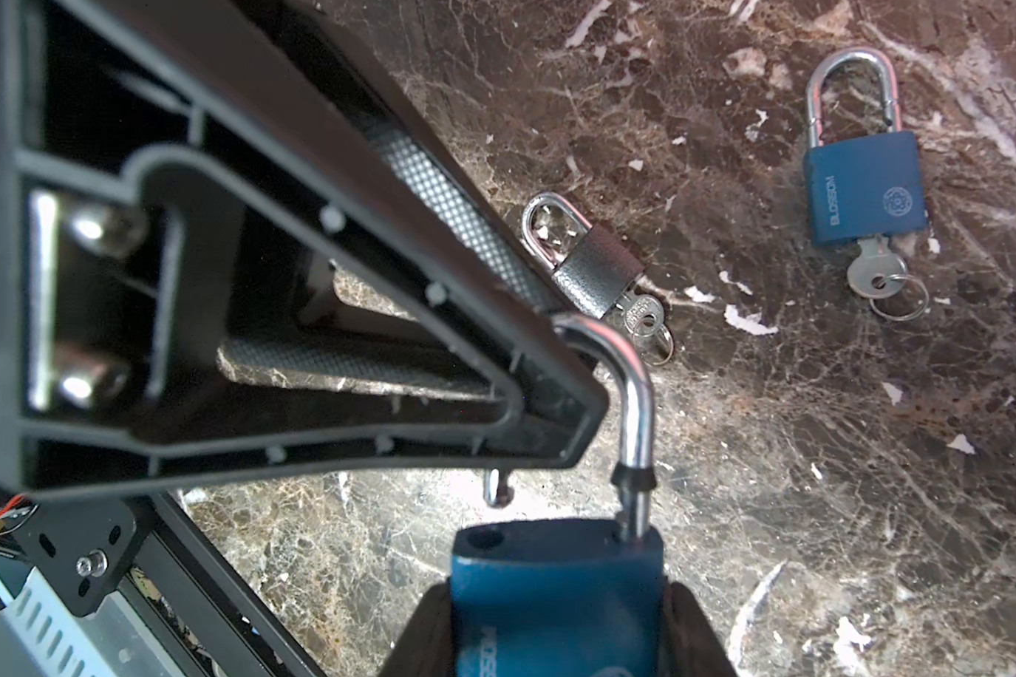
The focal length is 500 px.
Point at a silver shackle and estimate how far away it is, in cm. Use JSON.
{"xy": [859, 54], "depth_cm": 19.2}
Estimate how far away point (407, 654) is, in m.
0.070
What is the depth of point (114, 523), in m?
0.273
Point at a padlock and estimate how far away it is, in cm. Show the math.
Position in the image: (558, 586)
Edges: (460, 531), (658, 534)
Apparent span = √((658 - 460)² + (534 - 531)²) = 198 px
Physical span ≈ 3.4 cm
Distance = focal length × physical span / apparent span = 500 × 3.4 / 198 = 8.6 cm
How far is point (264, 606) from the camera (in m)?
0.257
